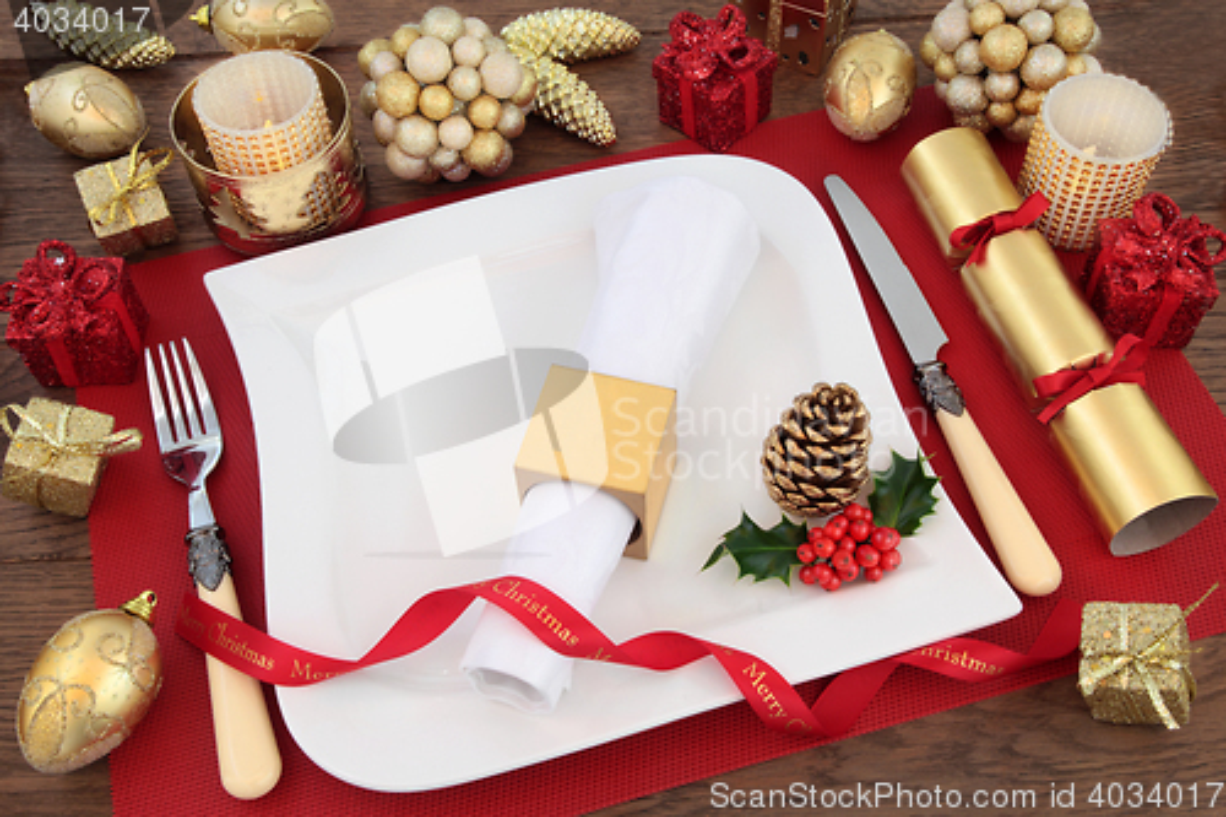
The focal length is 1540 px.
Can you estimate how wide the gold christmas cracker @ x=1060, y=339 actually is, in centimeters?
3.9
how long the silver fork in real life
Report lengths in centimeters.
18.2
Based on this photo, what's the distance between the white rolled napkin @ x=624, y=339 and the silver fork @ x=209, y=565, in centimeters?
18.9
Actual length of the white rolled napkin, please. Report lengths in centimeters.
22.8
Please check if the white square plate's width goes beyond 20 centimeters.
Yes.
